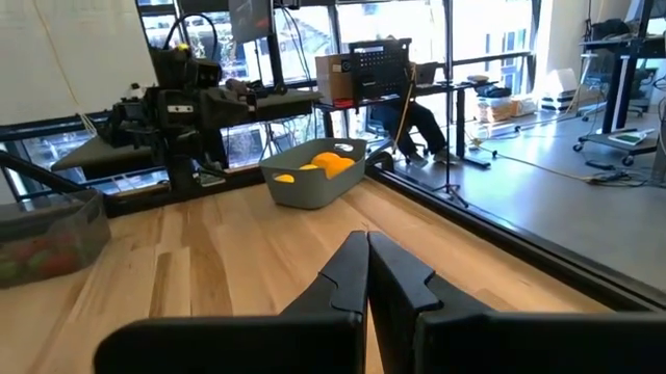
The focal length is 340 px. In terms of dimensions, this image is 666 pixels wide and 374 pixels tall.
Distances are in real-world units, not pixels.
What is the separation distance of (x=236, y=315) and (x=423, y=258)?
0.227m

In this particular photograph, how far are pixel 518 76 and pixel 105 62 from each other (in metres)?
4.515

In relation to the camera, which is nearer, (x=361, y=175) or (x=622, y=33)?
(x=361, y=175)

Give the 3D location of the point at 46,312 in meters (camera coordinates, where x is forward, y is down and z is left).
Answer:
(0.395, 0.146, 0.346)

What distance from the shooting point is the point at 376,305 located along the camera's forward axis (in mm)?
88

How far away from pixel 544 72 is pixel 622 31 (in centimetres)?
86.7

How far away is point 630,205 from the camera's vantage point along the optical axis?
87.39 inches

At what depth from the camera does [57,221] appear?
17.71 inches

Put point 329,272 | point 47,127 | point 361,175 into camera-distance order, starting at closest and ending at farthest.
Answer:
point 329,272 → point 361,175 → point 47,127

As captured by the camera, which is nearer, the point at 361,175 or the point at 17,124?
the point at 361,175

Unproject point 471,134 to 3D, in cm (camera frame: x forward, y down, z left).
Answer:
(396.4, -63.5, -156.3)

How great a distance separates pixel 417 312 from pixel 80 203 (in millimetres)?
659

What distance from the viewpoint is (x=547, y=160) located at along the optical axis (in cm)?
310.4

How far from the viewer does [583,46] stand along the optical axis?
12.135 feet

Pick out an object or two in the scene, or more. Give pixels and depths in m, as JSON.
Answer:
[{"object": "blue-grey tub", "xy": [313, 189], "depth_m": 0.567}]

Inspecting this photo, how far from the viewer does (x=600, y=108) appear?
13.952 ft

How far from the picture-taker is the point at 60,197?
1.822 feet

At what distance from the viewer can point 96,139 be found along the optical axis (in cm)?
116.4
